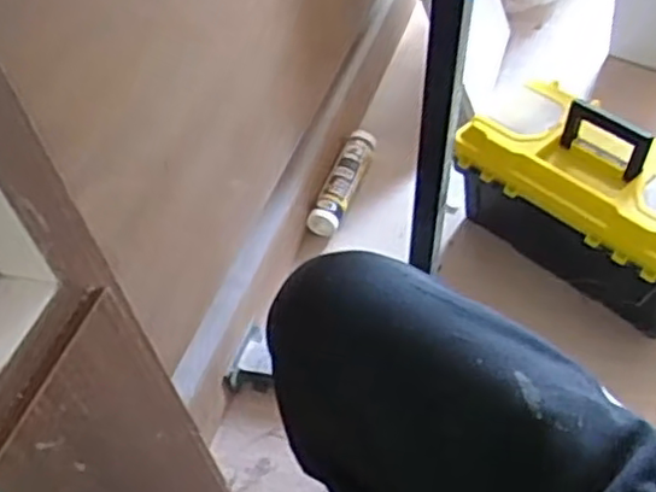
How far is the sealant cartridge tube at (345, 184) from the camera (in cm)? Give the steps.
Edges: (367, 132), (315, 237)
Physical span ≈ 19.8 cm
Span in the image = √((367 − 315)² + (237 − 132)²) = 117 px
Focal length ≈ 790 px
Depth = focal length × physical span / span in the image = 790 × 19.8 / 117 = 133.7 cm
